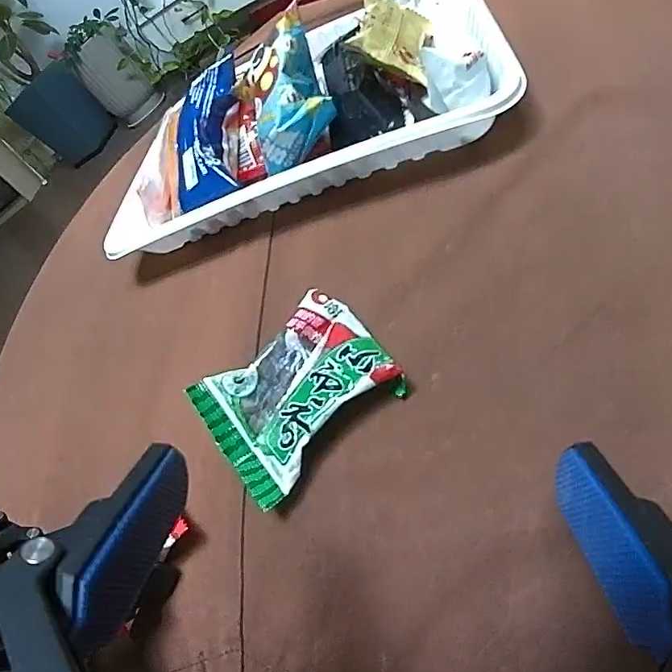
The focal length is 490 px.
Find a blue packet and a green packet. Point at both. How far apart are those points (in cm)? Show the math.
Blue packet: pixel (204, 173), depth ≈ 26.9 cm
Green packet: pixel (262, 413), depth ≈ 18.3 cm
Gap in the image plane ≈ 13.2 cm
Depth gap = 26.9 − 18.3 = 8.6 cm
Distance = √(gap in the image plane² + depth gap²) = √(13.2² + 8.6²) = 15.8 cm
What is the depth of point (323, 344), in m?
0.192
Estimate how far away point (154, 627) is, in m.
0.167
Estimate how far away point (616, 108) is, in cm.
21.1
